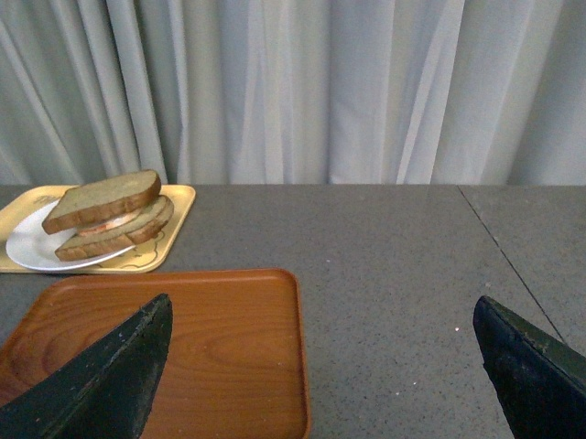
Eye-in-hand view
Does the surface at (179, 249) lie farther from the camera than the surface at (113, 365)? True or false?
True.
How much more remote from the camera is the surface at (222, 239) than the surface at (228, 294)? (Unit: millimeters)
99 mm.
Say whether the surface at (23, 35) is located less than 930 mm from the camera that shot this. True or false?
True.
